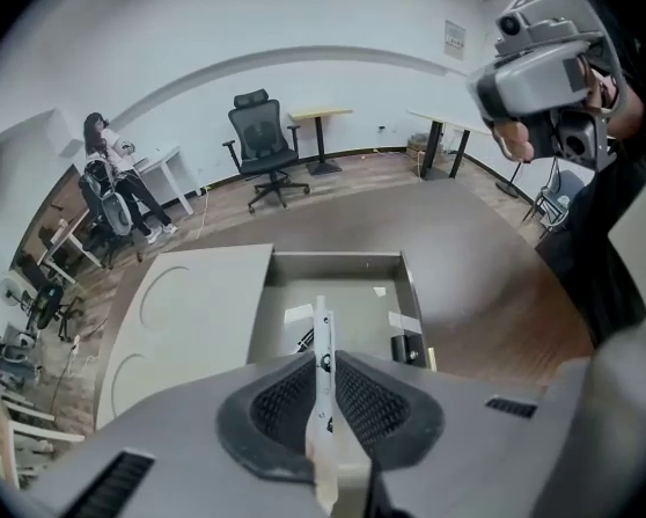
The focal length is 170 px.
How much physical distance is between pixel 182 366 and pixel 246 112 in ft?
6.860

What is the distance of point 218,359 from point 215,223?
185.6 centimetres

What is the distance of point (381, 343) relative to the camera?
0.151 meters

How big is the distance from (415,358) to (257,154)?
2.019m

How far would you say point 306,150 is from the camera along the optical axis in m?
2.167

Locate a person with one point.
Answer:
(119, 176)

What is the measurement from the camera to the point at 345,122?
6.656ft

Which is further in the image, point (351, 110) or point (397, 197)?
point (351, 110)

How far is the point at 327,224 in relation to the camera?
0.274m

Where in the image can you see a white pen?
[321,322]

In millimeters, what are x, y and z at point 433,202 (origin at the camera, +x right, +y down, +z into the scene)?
(213, -112, 300)

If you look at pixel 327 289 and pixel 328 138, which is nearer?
pixel 327 289

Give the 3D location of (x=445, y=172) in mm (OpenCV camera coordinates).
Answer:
(1719, -1250, 2063)

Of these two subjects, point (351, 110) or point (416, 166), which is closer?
point (351, 110)

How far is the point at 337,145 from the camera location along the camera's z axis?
7.345ft

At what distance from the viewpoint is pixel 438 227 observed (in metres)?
0.254

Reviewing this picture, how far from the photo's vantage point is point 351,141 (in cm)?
225.1

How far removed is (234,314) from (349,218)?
218 mm

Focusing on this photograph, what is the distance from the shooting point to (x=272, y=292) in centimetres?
19.1
